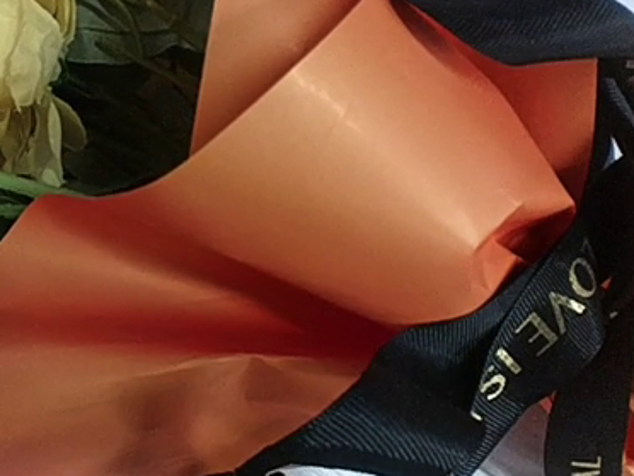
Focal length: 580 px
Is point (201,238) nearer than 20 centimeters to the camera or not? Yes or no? Yes.
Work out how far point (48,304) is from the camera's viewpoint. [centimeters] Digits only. 11.7
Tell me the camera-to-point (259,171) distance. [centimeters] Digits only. 9.2
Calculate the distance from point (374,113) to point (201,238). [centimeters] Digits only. 3.7
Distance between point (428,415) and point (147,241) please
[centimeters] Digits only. 6.8
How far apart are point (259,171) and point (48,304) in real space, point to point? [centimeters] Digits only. 6.1
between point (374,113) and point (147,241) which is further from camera point (147,241)
